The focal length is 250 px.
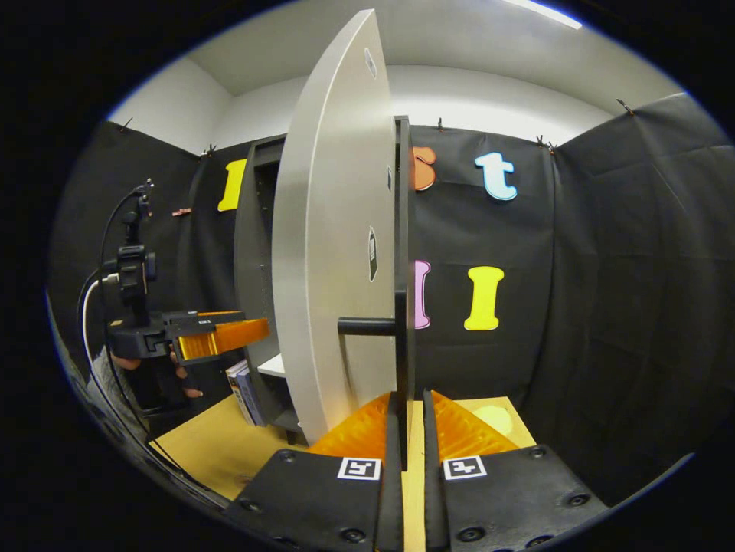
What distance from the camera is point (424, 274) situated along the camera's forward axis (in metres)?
0.968

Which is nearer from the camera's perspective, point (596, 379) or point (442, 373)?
point (596, 379)

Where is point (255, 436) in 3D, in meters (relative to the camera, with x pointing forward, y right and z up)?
(0.585, -0.406, -0.584)

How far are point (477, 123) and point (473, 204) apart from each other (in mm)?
546

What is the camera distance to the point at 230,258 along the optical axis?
1036 mm

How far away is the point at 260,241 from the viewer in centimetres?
58.9

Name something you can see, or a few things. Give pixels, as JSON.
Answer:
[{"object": "open cabinet door", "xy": [331, 253]}]

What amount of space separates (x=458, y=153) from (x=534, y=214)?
46.3cm

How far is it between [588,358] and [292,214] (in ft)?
3.551

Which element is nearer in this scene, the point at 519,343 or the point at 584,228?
the point at 584,228

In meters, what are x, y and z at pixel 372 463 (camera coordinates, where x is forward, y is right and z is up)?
(0.061, -0.002, -0.072)

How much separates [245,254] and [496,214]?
0.947 m

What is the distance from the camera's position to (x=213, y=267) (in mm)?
1047

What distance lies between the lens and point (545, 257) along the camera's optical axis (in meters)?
0.880

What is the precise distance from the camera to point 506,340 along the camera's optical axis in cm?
93.0

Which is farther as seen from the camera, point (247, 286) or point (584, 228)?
point (584, 228)

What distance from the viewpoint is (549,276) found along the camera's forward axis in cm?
88.2

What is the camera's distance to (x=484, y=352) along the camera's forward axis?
948mm
